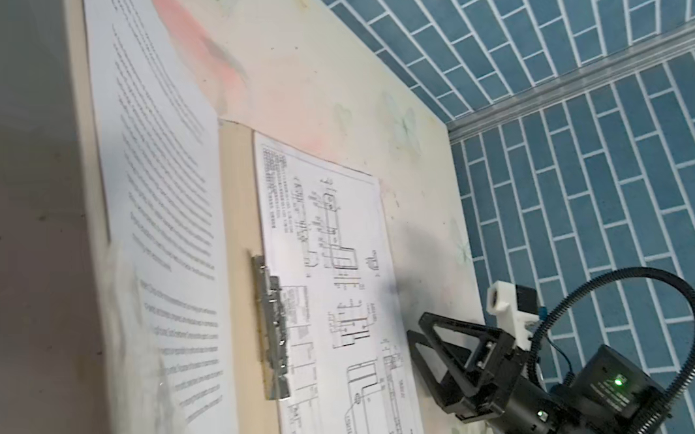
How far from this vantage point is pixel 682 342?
26.63 inches

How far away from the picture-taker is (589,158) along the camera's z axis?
793 mm

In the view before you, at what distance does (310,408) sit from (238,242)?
13.7 cm

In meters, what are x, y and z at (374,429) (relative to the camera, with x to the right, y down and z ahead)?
(0.025, 0.186, 0.424)

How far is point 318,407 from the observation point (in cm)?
36.4

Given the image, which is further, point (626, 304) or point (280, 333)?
point (626, 304)

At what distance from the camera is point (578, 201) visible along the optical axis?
79.0 cm

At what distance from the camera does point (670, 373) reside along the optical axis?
2.226ft

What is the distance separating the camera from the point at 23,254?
212 mm

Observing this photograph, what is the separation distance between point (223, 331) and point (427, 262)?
40.0 cm

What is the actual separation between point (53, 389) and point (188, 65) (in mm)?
218

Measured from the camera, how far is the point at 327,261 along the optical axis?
0.420m

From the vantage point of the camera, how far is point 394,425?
455mm

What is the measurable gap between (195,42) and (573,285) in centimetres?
71.4

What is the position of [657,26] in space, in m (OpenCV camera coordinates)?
(0.535, -0.307, 0.739)

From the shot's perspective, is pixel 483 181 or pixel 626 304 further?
pixel 483 181

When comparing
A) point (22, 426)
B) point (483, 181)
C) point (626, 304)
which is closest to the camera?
point (22, 426)

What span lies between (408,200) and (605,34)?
1.526 ft

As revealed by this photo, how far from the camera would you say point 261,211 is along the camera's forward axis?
1.174 ft

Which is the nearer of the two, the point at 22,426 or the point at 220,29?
the point at 22,426

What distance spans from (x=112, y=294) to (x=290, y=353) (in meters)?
0.285

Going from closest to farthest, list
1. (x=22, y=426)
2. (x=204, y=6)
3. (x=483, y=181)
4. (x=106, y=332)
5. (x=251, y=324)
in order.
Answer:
(x=106, y=332), (x=22, y=426), (x=251, y=324), (x=204, y=6), (x=483, y=181)

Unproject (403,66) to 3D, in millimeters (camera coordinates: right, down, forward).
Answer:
(98, -247, 761)
